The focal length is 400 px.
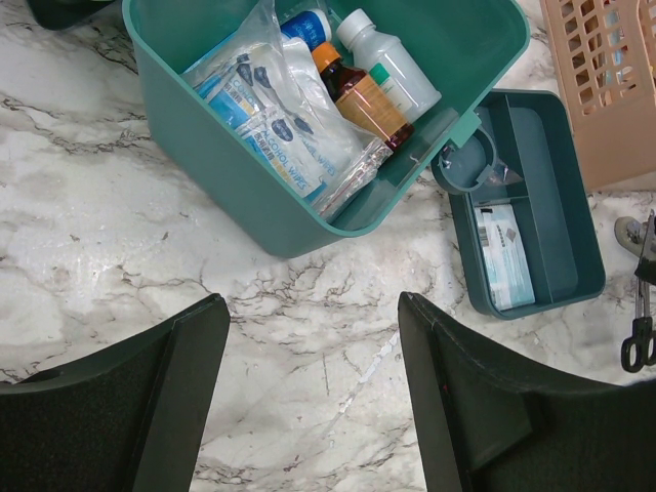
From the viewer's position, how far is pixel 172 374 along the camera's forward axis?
96mm

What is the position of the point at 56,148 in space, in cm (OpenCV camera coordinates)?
(-18.3, -6.9, 26.5)

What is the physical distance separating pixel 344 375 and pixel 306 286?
76 mm

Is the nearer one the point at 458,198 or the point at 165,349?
the point at 165,349

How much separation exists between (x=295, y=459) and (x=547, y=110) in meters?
0.421

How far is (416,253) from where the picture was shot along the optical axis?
35.5 cm

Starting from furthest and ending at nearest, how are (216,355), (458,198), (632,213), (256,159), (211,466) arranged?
1. (632,213)
2. (458,198)
3. (211,466)
4. (256,159)
5. (216,355)

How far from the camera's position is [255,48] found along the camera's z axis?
0.220 metres

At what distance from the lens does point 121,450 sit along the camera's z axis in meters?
0.073

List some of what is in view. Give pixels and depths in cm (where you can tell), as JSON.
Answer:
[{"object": "brown bottle", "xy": [359, 97], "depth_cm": 30.5}, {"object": "small crinkled clear bag", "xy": [502, 174]}, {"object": "white-and-blue printed packet", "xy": [502, 257], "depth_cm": 38.1}, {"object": "white bottle", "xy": [390, 62], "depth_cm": 32.1}]

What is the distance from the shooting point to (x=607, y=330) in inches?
16.85

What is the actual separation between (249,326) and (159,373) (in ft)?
0.680

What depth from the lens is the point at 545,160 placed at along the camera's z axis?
43.0 cm

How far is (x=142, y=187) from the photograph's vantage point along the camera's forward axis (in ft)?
0.921

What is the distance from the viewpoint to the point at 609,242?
45.0cm

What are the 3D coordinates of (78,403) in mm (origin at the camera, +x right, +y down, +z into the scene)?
(-39, 23, 60)

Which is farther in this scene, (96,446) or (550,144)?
(550,144)

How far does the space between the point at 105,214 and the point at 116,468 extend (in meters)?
0.237
